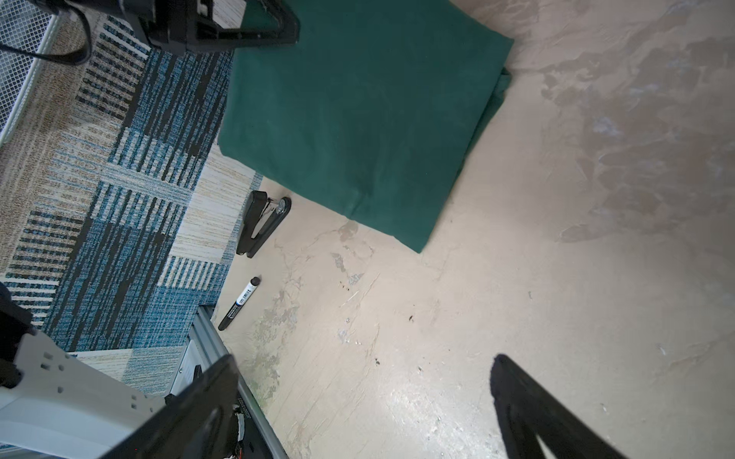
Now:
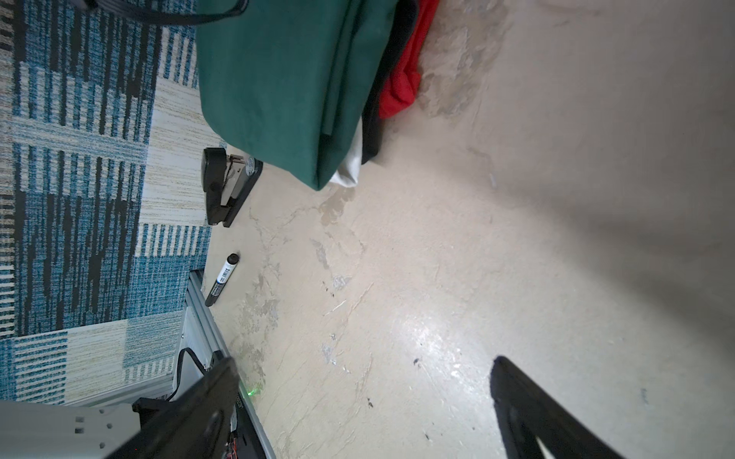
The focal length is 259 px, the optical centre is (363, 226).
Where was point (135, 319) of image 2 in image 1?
[139, 349]
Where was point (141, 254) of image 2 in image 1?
[162, 283]
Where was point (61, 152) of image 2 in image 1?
[130, 190]
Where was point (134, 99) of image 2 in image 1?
[193, 157]
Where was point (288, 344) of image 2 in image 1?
[306, 339]
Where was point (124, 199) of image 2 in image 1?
[163, 232]
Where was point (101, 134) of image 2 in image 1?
[162, 180]
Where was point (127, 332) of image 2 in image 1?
[128, 364]
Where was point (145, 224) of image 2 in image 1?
[173, 256]
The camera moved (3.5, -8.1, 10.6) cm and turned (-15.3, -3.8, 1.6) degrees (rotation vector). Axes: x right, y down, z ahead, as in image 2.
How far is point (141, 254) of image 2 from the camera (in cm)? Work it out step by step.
In image 1: (162, 283)
Lens distortion: small
With the camera's turn undone = (162, 283) rotated by (15.3, 3.8, -1.6) degrees = (193, 217)
Parallax in x = 193 - 141 = 52 px
Pixels from centre = 193 - 363 = -170 px
Depth = (focal length · move right - pixels from centre · move ahead) / parallax = (259 · 3.5 - (-170) · 10.6) / 52 = (906.5 - (-1802)) / 52 = 2708.5 / 52 = 52.1 cm
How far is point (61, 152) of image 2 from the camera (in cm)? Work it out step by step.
In image 1: (130, 190)
Lens distortion: small
With the camera's turn undone = (130, 190) rotated by (15.3, 3.8, -1.6) degrees = (143, 126)
Parallax in x = 143 - 61 = 82 px
Pixels from centre = 143 - 363 = -220 px
Depth = (focal length · move right - pixels from centre · move ahead) / parallax = (259 · 3.5 - (-220) · 10.6) / 82 = (906.5 - (-2332)) / 82 = 3238.5 / 82 = 39.5 cm
